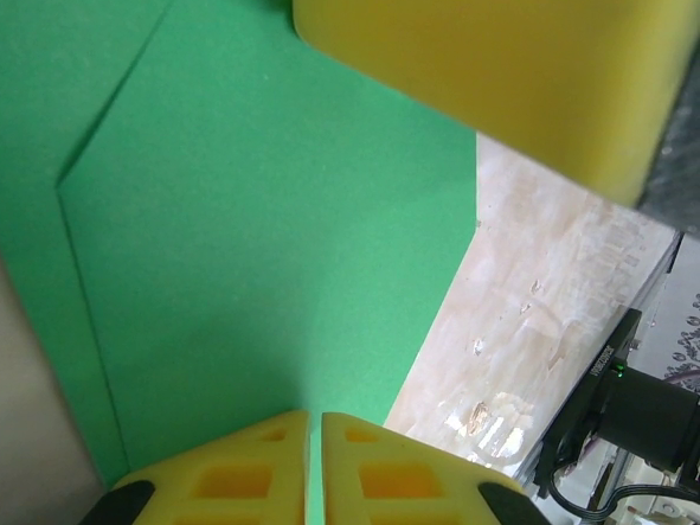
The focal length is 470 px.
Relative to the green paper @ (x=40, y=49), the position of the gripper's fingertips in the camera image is lower.
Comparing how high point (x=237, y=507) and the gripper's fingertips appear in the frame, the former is lower.
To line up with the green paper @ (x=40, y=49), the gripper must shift left.
